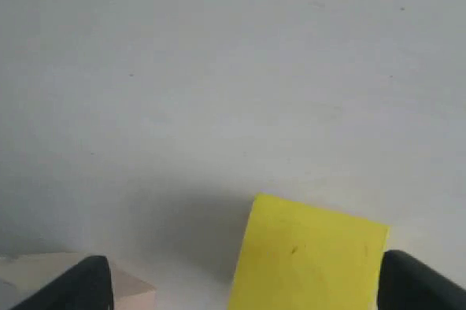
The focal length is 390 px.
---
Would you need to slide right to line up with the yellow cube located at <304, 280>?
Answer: yes
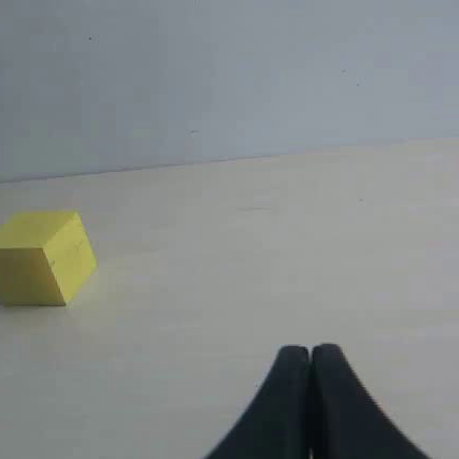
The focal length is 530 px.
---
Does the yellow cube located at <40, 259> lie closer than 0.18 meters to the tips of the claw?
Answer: no
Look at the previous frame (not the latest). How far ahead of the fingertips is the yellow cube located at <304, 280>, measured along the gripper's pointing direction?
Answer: around 0.035 meters
